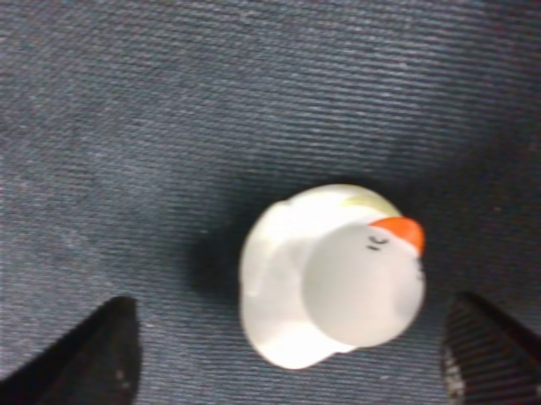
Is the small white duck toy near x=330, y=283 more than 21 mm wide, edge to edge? yep
